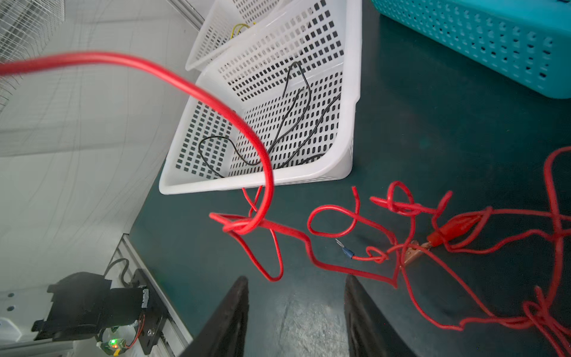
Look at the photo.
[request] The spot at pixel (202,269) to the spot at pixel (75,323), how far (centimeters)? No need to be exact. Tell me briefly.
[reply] Around 18 centimeters.
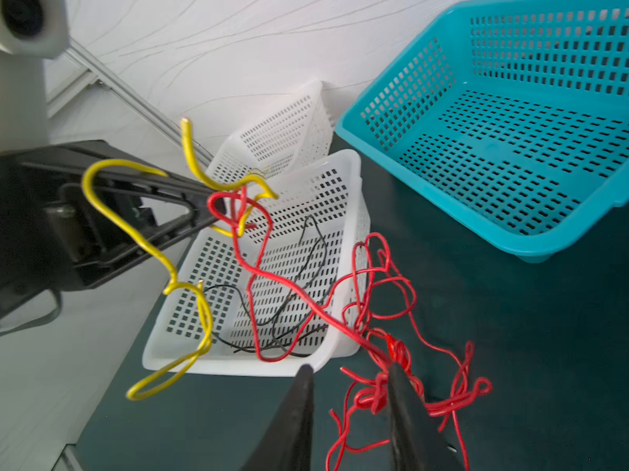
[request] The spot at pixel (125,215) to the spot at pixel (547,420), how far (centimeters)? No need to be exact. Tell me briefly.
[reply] Around 32 centimeters.
